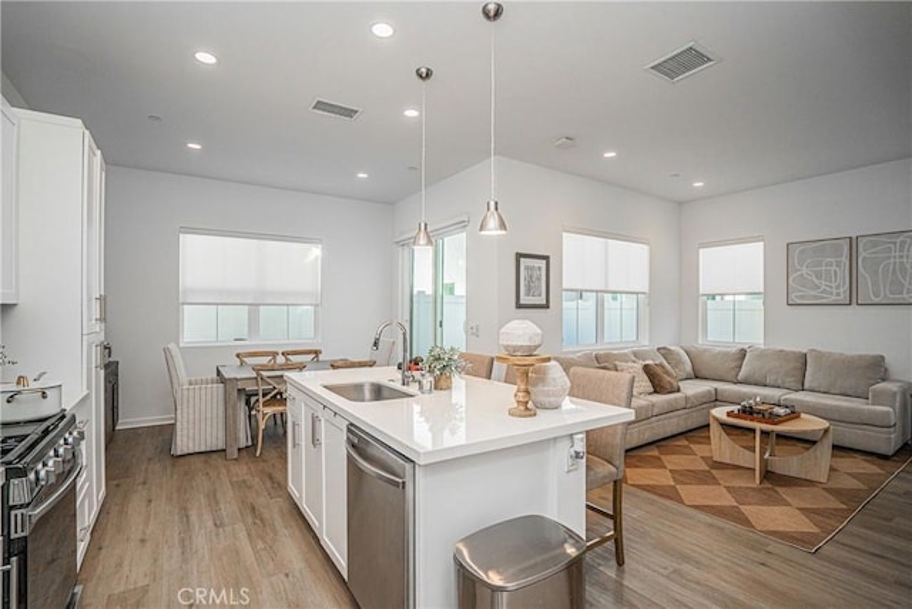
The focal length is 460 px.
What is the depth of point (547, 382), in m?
2.072
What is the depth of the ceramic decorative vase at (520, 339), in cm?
190.5
